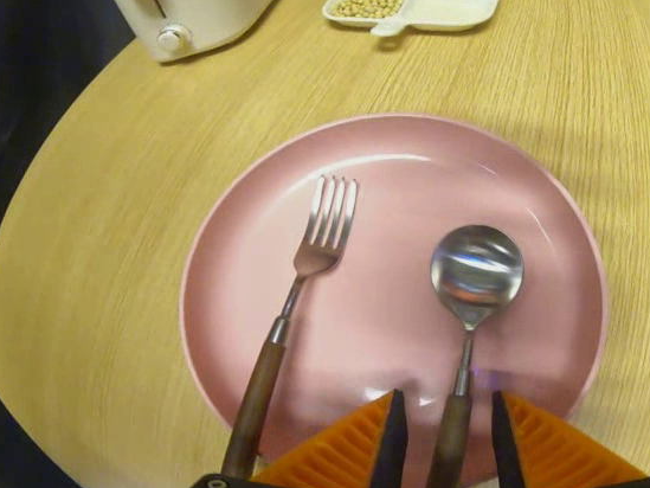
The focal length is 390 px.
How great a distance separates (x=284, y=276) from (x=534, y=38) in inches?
11.14

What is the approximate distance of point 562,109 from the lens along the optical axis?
20.7 cm

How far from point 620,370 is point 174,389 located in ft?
0.812

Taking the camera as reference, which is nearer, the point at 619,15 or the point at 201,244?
the point at 201,244

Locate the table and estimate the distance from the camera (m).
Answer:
(629,109), 0.192 m

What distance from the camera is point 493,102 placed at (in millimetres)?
224

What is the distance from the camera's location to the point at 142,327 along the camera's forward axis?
0.230 meters

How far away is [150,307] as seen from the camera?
234mm

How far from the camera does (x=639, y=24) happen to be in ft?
0.735

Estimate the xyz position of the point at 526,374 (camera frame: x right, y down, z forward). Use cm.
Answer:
(8.6, 7.0, 14.9)

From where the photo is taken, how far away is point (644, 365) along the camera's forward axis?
13.6cm

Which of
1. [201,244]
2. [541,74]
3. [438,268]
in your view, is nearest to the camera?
[438,268]

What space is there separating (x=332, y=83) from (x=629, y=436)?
0.321 m

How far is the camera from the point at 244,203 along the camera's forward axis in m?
0.211

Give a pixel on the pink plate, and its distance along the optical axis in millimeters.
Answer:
[393, 156], 209 millimeters

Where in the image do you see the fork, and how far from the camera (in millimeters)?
(265,377), 159 millimeters

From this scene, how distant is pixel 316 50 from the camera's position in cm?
29.3

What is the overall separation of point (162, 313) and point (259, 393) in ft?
0.355

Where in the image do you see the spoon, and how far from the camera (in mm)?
(476,274), 159 mm

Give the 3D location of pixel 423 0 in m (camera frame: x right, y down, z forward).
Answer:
(0.066, -0.249, 0.275)

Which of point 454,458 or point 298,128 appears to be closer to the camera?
point 454,458
